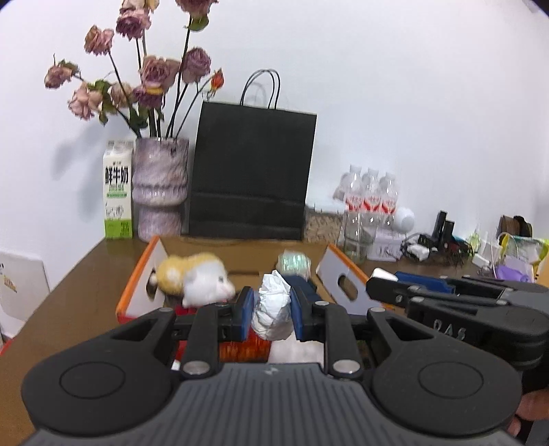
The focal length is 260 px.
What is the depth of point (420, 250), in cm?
66.9
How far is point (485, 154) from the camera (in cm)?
73.8
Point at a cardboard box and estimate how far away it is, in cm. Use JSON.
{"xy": [137, 285], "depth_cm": 28.2}
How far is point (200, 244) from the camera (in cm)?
44.5
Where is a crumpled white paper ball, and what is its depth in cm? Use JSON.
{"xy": [273, 309], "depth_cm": 12.5}
